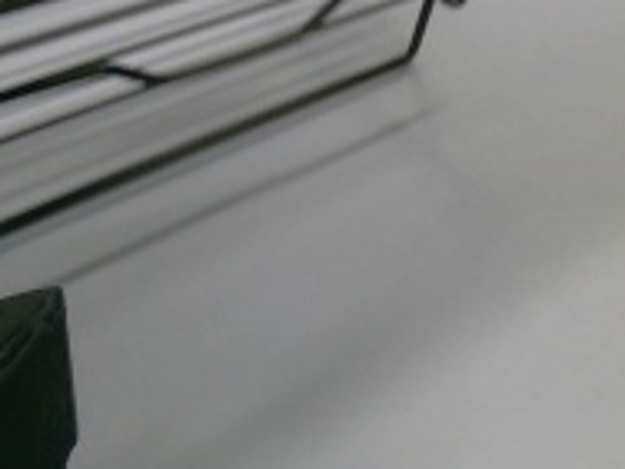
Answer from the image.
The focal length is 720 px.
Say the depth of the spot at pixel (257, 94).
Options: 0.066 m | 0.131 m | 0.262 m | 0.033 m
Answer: 0.262 m
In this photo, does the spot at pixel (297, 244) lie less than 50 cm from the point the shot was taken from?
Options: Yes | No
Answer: Yes
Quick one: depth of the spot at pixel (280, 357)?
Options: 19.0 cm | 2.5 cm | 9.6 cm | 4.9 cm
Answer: 19.0 cm
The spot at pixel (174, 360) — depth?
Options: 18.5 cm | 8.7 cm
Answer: 18.5 cm
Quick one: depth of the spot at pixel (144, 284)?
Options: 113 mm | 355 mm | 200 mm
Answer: 200 mm
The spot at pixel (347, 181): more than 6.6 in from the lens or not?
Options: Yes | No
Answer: Yes
